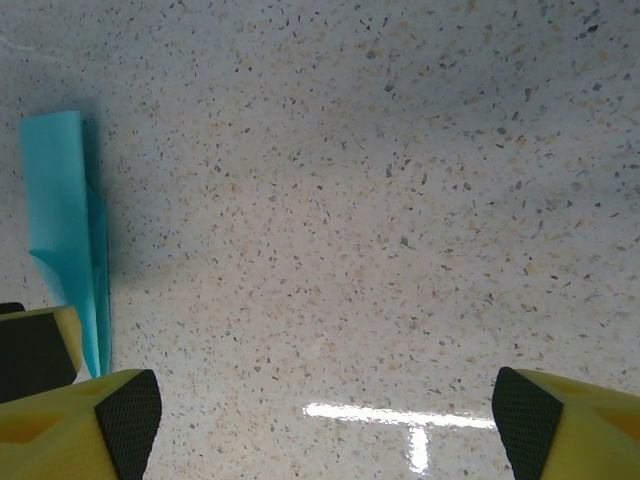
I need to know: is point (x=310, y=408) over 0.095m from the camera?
yes
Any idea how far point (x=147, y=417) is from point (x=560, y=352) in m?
about 0.147m
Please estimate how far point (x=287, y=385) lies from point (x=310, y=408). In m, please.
about 0.017m
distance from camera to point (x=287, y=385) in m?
about 0.211m
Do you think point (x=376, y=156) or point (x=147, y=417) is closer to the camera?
point (x=147, y=417)
